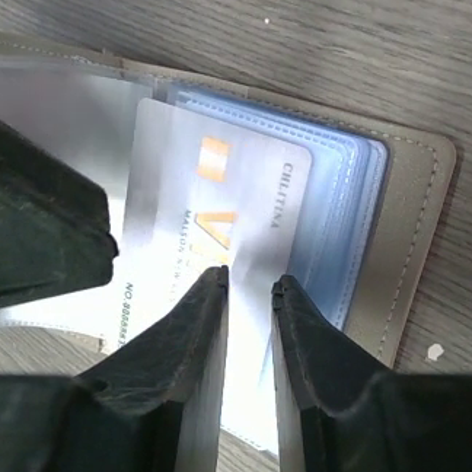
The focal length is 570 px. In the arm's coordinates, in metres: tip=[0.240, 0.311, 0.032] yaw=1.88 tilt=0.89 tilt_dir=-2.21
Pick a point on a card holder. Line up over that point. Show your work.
Card holder: at (423, 158)
Spot straight below the gripper: (257, 281)
Error right in the picture ~ 0.039 m
Error up in the picture ~ 0.035 m
Picture right, in the arm's axes = (cos(yaw), sin(yaw)) = (cos(1.88), sin(1.88)) = (-0.304, 0.953)
Picture up, in the arm's axes = (-sin(yaw), cos(yaw)) = (-0.953, -0.304)
Move = error right * picture right + error up * picture up = 0.039 * (-0.304, 0.953) + 0.035 * (-0.953, -0.304) = (-0.045, 0.027) m
Goal = tip + move = (0.240, 0.311) + (-0.045, 0.027) = (0.195, 0.338) m
Distance to move = sqrt((-0.045)**2 + 0.027**2) = 0.052 m
Already lined up (within 0.02 m)? 0.052 >= 0.02, so no
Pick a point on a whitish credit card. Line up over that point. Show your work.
Whitish credit card: at (216, 188)
Spot straight below the gripper: (257, 281)
Error right in the picture ~ -0.012 m
Error up in the picture ~ 0.024 m
Picture right, in the arm's axes = (cos(yaw), sin(yaw)) = (cos(1.88), sin(1.88)) = (-0.304, 0.953)
Picture up, in the arm's axes = (-sin(yaw), cos(yaw)) = (-0.953, -0.304)
Move = error right * picture right + error up * picture up = -0.012 * (-0.304, 0.953) + 0.024 * (-0.953, -0.304) = (-0.019, -0.019) m
Goal = tip + move = (0.240, 0.311) + (-0.019, -0.019) = (0.221, 0.292) m
Distance to move = sqrt((-0.019)**2 + (-0.019)**2) = 0.027 m
Already lined up (within 0.02 m)? 0.027 >= 0.02, so no
